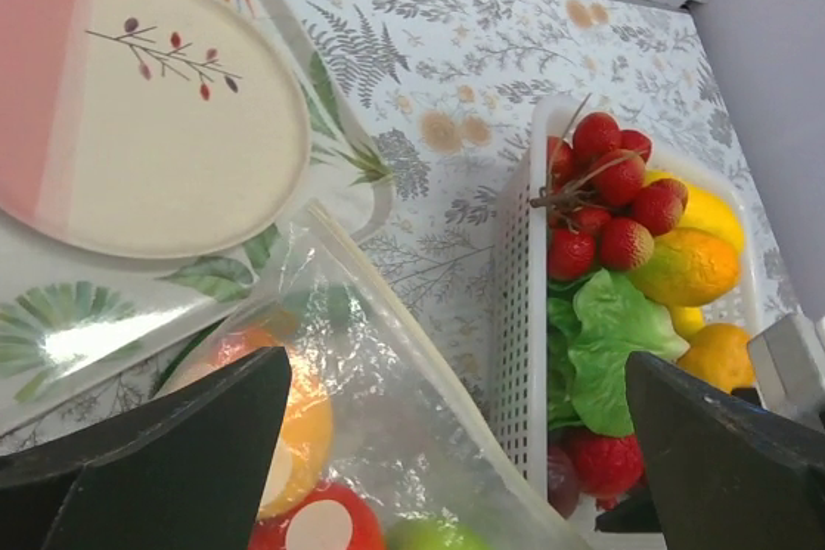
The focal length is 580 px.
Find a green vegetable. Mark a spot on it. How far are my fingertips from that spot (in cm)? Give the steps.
Where the fingertips would meet: at (455, 363), depth ≈ 14.9 cm
Green vegetable: at (611, 323), depth ≈ 40.4 cm
Ahead = object depth - fingertip depth = 40.4 - 14.9 = 25.5 cm
Right of the fingertips ≈ 10.7 cm
Down from the fingertips ≈ 0.3 cm
Straight-line distance = √(ahead² + right² + down²) = √(25.5² + 10.7² + 0.3²) = 27.7 cm
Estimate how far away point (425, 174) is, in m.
0.487
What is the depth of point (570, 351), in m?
0.392
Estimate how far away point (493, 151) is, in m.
0.536
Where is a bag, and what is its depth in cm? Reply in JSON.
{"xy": [402, 531], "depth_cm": 29.6}
